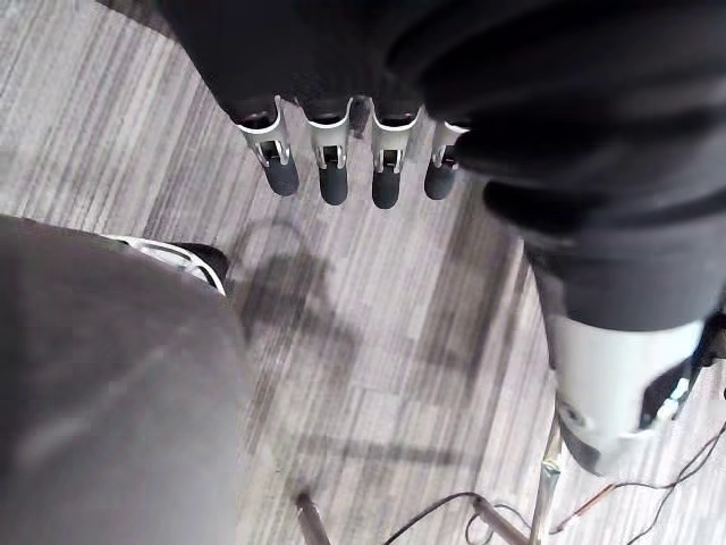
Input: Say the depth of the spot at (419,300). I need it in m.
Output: Approximately 0.709 meters.
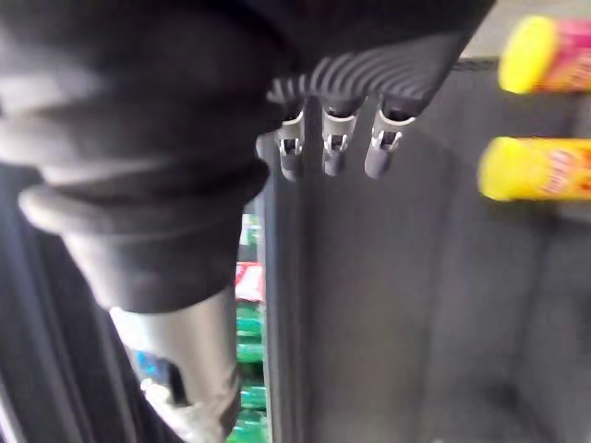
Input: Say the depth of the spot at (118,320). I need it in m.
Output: Approximately 0.067 meters.
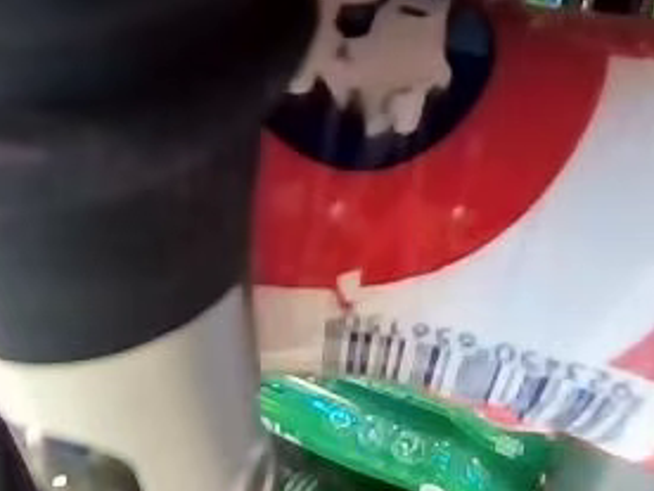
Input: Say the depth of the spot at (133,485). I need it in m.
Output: Approximately 0.084 meters.
